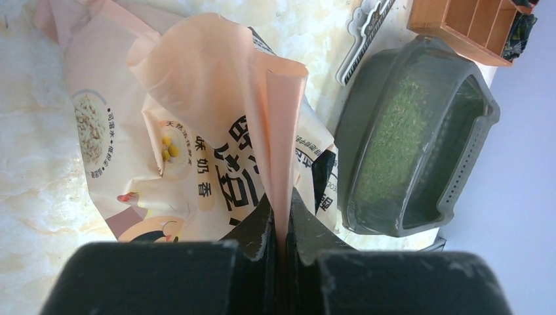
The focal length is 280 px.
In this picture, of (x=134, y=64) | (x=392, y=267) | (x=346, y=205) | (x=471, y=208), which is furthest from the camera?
(x=471, y=208)

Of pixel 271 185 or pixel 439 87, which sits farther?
pixel 439 87

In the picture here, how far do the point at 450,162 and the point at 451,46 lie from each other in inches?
8.04

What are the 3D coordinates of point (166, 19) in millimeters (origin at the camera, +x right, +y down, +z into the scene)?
(-86, -102, 208)

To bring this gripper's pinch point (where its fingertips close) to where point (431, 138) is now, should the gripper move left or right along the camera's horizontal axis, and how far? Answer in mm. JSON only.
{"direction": "right", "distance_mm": 154}

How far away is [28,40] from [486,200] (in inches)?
36.53

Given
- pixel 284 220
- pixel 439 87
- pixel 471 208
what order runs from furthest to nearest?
1. pixel 471 208
2. pixel 439 87
3. pixel 284 220

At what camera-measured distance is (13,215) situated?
0.20 meters

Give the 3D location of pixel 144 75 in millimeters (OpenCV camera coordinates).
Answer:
(-80, -47, 162)

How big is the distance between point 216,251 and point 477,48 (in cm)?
56.5

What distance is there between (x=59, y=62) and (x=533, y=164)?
901 millimetres

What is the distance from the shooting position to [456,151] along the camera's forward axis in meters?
0.51

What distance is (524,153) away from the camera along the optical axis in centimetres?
68.6

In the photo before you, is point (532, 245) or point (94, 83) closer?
point (94, 83)

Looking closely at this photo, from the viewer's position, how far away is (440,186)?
0.53 meters

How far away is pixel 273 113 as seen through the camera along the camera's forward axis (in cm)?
10.3

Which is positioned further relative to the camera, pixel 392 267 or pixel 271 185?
pixel 271 185

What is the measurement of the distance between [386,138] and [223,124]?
0.22 meters

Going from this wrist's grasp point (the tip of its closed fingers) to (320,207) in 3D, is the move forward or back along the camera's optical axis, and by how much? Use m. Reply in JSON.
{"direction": "forward", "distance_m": 0.052}

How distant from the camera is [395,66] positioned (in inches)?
12.26

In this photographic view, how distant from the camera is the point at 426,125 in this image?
0.29 metres

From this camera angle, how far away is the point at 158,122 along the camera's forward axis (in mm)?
176

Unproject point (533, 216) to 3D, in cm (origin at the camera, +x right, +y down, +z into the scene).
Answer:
(60.6, 14.2, 67.7)

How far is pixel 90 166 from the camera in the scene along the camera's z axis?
180 mm

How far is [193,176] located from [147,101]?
0.05 meters

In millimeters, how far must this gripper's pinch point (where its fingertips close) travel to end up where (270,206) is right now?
37

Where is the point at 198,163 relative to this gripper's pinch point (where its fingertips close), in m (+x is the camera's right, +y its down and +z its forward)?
(-0.051, -0.016, 0.021)
